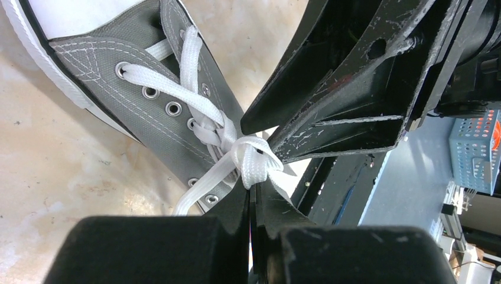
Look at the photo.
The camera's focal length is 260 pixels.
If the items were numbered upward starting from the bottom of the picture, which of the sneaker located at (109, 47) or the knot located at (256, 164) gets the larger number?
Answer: The sneaker
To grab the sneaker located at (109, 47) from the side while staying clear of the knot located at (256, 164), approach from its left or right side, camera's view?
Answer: Left
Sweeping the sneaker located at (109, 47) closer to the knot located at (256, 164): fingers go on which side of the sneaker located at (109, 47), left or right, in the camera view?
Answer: Left
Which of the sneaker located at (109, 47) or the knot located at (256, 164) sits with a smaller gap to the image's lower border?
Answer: The knot
